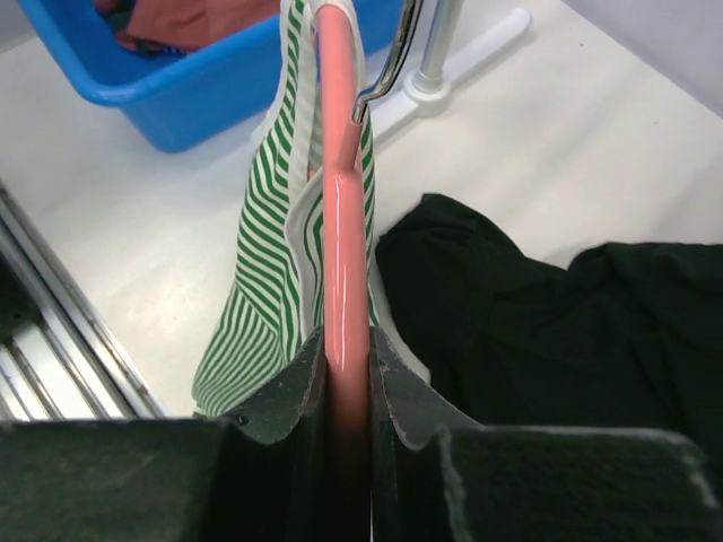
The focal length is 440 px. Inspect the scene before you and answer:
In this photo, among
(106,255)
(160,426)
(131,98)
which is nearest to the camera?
(160,426)

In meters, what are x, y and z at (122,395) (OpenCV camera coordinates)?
(-0.213, 0.108, 0.391)

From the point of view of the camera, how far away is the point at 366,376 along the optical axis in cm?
11.0

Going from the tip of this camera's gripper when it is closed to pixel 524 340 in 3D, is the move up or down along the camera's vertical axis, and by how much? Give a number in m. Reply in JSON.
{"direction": "down", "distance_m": 0.038}

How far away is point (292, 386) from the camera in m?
0.093

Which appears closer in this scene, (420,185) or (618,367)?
(618,367)

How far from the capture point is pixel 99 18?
52.9 cm

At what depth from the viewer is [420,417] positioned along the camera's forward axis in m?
0.077

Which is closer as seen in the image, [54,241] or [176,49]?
[54,241]

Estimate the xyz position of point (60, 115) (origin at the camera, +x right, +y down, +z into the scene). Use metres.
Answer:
(-0.339, -0.179, 0.492)

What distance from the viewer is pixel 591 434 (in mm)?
34

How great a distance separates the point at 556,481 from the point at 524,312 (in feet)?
1.268

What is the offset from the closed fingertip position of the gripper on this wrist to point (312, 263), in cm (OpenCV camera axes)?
(-1.7, -2.5, 3.7)

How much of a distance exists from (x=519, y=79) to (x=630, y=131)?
0.149 meters

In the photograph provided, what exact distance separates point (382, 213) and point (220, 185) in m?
0.175

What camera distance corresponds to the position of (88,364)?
0.396 meters

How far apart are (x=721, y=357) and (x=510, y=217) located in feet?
0.737

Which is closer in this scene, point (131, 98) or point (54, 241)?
point (131, 98)

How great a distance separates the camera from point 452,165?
1.632 ft

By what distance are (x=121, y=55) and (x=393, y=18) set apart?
12.82 inches

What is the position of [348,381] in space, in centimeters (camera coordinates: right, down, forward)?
(-0.3, 2.6, 10.8)

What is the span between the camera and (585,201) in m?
0.491

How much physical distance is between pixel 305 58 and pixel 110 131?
1.354 feet

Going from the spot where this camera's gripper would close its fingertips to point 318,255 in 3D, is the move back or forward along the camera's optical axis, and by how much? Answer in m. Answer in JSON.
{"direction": "forward", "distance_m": 0.035}

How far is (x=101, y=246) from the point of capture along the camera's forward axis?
43.8 cm

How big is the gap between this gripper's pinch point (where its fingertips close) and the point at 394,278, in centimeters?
25.6

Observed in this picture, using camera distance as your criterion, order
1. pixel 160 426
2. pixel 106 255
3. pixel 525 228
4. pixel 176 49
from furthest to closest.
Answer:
1. pixel 176 49
2. pixel 525 228
3. pixel 106 255
4. pixel 160 426
